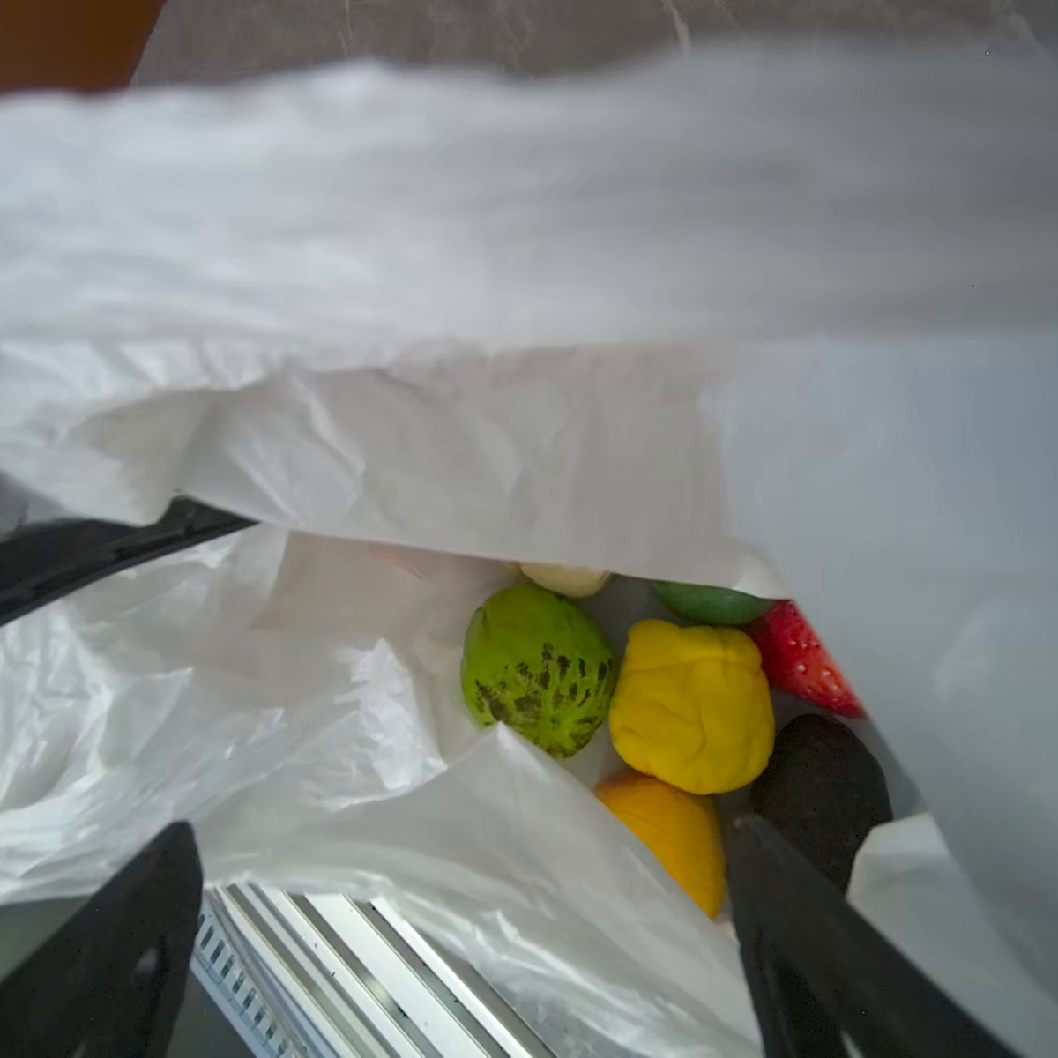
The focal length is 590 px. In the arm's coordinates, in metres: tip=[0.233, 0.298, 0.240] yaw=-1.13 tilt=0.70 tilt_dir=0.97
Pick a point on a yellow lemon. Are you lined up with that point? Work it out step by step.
Yellow lemon: pixel (690, 706)
Spot straight below the gripper: (615, 687)
Offset right in the image ≈ 0.030 m
Offset up in the image ≈ -0.005 m
Image right, in the arm's axes = (cos(yaw), sin(yaw)) = (cos(-1.13), sin(-1.13)) = (0.427, -0.904)
Image up, in the arm's axes = (-sin(yaw), cos(yaw)) = (0.904, 0.427)
Move = offset right × image right + offset up × image up = 0.030 × (0.427, -0.904) + (-0.005) × (0.904, 0.427) = (0.008, -0.029) m
Target = tip + move = (0.233, 0.298) + (0.008, -0.029) = (0.241, 0.269) m
Distance to move = √(0.008² + (-0.029)²) = 0.030 m
Lined up (within 0.02 m)? 0.030 ≥ 0.02, so no
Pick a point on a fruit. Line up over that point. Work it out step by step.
Fruit: pixel (538, 681)
Spot straight below the gripper: (615, 687)
Offset right in the image ≈ -0.027 m
Offset up in the image ≈ 0.004 m
Image right, in the arm's axes = (cos(yaw), sin(yaw)) = (cos(-1.13), sin(-1.13)) = (0.427, -0.904)
Image up, in the arm's axes = (-sin(yaw), cos(yaw)) = (0.904, 0.427)
Move = offset right × image right + offset up × image up = -0.027 × (0.427, -0.904) + 0.004 × (0.904, 0.427) = (-0.008, 0.026) m
Target = tip + move = (0.233, 0.298) + (-0.008, 0.026) = (0.225, 0.324) m
Distance to move = √((-0.008)² + 0.026²) = 0.027 m
Already lined up (within 0.02 m)? 0.027 ≥ 0.02, so no
